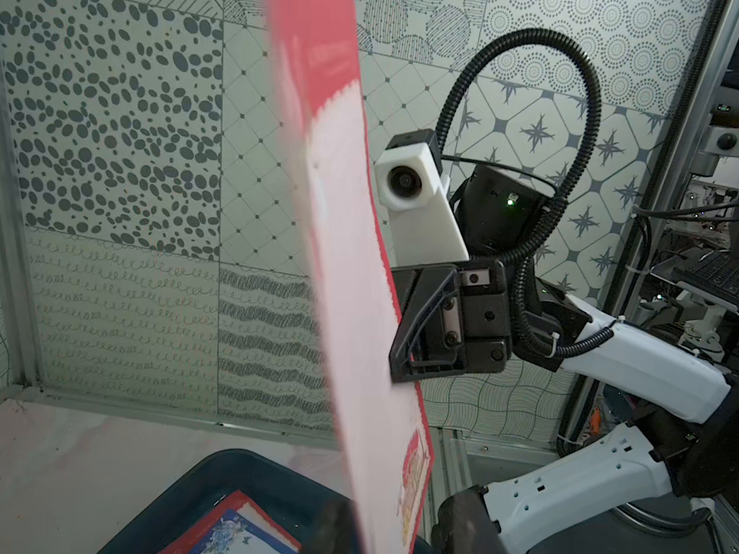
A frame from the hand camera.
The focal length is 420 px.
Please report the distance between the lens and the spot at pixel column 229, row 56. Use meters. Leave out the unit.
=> 0.612
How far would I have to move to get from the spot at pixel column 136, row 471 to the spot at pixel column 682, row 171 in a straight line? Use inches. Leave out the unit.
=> 36.0
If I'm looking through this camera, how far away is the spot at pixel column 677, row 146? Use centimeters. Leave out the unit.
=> 58.1
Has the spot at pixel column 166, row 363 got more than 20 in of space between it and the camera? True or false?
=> true
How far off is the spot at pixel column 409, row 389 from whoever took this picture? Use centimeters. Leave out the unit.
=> 23.1
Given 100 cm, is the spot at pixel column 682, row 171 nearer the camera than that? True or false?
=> true
